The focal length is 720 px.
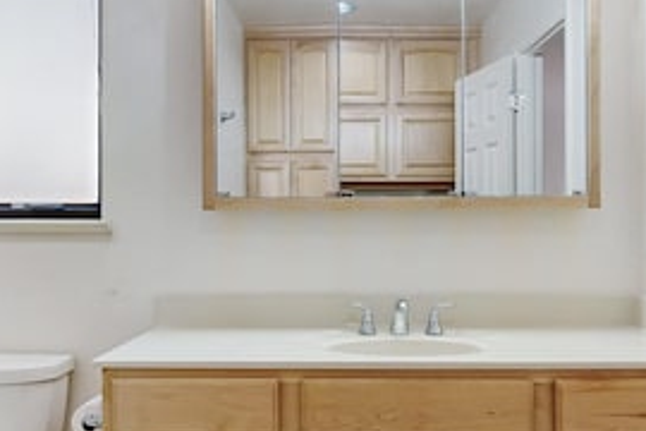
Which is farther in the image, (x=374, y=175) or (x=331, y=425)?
(x=374, y=175)

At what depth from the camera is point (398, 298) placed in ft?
7.19

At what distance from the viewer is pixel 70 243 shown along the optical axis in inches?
86.6

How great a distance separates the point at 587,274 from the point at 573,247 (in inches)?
3.5

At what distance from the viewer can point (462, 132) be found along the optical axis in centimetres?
213

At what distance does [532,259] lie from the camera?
2218 mm

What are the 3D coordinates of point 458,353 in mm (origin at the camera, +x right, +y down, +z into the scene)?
(357, 368, 1947)

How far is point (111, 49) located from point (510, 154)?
124cm

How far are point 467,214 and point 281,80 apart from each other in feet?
2.26

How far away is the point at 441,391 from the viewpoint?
1.67 m

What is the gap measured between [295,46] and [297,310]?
2.59 ft

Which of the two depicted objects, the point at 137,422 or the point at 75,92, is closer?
the point at 137,422

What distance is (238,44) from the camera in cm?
214

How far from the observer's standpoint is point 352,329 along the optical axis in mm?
2152

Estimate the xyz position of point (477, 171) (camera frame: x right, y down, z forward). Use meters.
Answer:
(0.45, -0.13, 2.14)

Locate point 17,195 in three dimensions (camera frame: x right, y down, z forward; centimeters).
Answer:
(-100, -7, 232)

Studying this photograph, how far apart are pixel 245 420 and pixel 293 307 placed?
0.57 metres

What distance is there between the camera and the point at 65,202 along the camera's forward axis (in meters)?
2.32

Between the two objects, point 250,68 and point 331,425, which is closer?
point 331,425

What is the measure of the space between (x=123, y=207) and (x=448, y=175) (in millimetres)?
989

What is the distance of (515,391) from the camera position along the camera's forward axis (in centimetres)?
167
